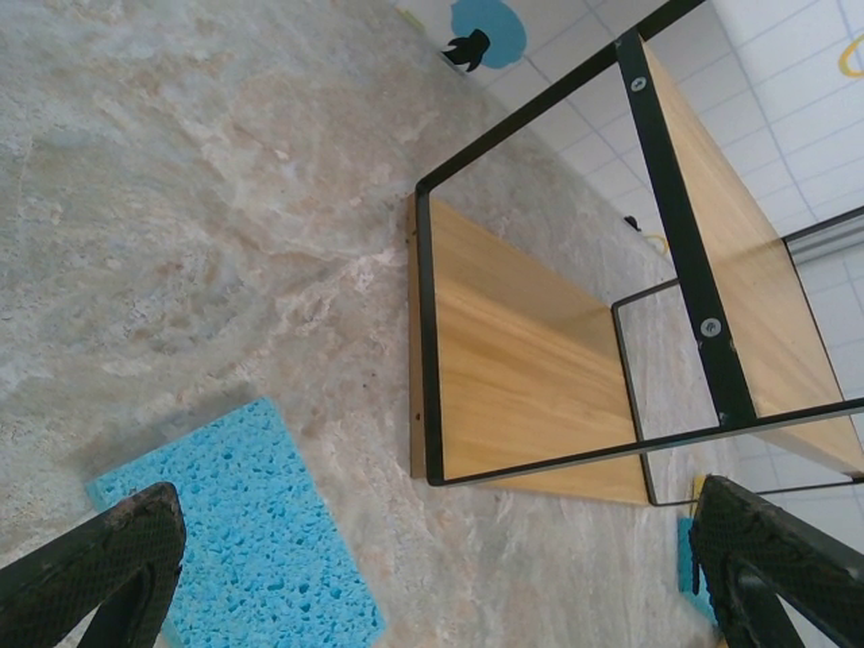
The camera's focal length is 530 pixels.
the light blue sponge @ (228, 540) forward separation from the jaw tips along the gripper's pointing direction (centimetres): 7.2
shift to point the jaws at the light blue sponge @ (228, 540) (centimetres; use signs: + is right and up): -7.9, -9.4
